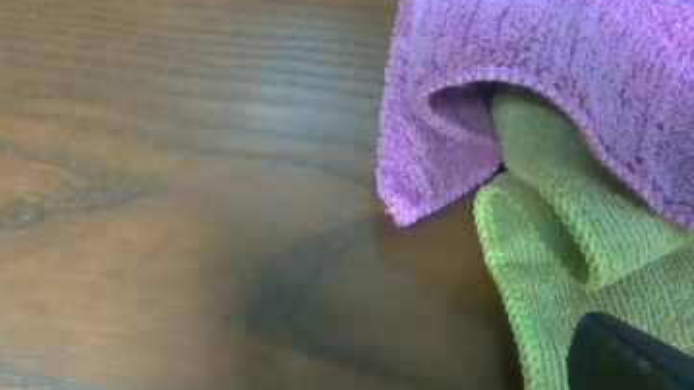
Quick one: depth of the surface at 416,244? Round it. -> Approximately 20 cm.
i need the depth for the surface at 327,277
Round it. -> Approximately 19 cm.
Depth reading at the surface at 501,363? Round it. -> Approximately 19 cm.
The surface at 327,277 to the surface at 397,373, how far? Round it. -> Approximately 3 cm.
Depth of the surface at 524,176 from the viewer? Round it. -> Approximately 17 cm.
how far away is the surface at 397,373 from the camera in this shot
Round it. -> Approximately 18 cm.
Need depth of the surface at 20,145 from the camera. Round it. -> Approximately 19 cm.
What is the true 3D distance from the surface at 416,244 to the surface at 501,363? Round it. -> Approximately 4 cm.
